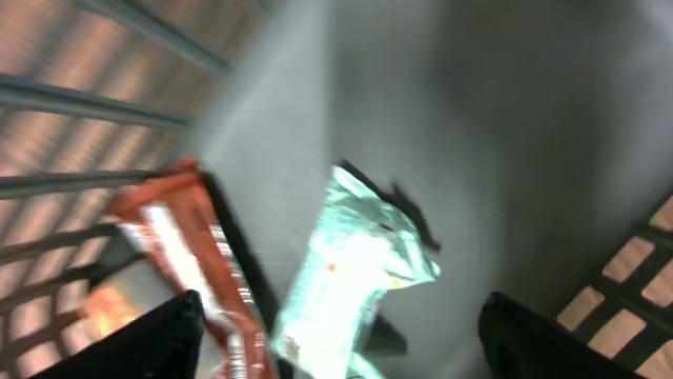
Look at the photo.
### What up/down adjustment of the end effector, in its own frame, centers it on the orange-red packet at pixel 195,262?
The gripper's vertical error to the orange-red packet at pixel 195,262, expressed in its own frame, is 4.3 centimeters down.

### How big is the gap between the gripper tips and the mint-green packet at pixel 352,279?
Measured from the fingertips, the mint-green packet at pixel 352,279 is 7.2 centimeters away.

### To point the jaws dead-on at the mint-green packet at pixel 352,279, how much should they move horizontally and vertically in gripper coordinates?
The in-plane displacement from the gripper axis to the mint-green packet at pixel 352,279 amounts to 0.8 centimeters to the right and 4.0 centimeters down.

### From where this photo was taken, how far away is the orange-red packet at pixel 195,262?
In this image, the depth of the orange-red packet at pixel 195,262 is roughly 18.3 centimeters.

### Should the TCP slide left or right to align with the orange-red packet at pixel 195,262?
The orange-red packet at pixel 195,262 lies to the gripper's left.

